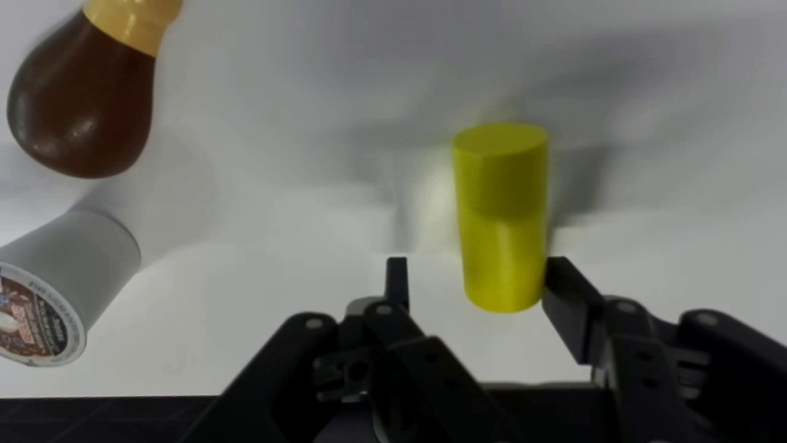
Does the left side of the frame lie nearer to the cylinder at pixel (69, 263) than the right side does?
A: no B: yes
-> B: yes
In standard image coordinates, is the x value of the cylinder at pixel (69, 263) less than half the image width?
A: no B: yes
-> B: yes
Reading the photo row by row from the bottom, which of the cylinder at pixel (69, 263) or the plain yellow cylindrical block at pixel (501, 149) would you reach first?
A: the plain yellow cylindrical block B: the cylinder
-> B: the cylinder
